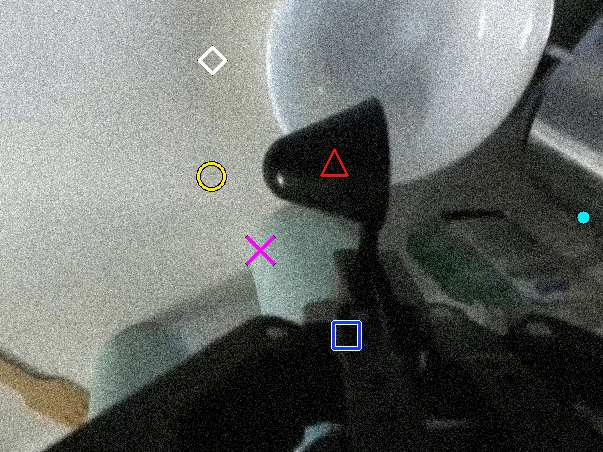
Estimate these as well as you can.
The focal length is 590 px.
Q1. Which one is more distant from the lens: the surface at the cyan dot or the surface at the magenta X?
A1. The surface at the magenta X.

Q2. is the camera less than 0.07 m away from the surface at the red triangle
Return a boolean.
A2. False

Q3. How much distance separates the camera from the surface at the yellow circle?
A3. 0.304 m.

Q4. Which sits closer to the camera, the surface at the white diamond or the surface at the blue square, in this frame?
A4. The surface at the blue square.

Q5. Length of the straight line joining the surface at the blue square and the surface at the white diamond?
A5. 0.186 m.

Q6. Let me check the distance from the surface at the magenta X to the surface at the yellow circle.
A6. 0.050 m.

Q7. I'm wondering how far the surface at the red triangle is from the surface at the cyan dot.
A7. 0.172 m.

